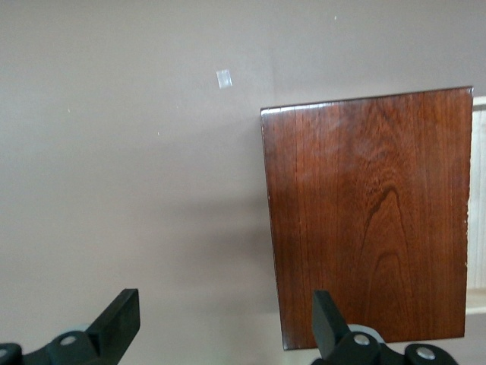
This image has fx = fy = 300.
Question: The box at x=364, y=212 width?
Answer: Something like 25 centimetres.

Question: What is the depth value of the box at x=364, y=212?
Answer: The box at x=364, y=212 sits about 38 centimetres away.

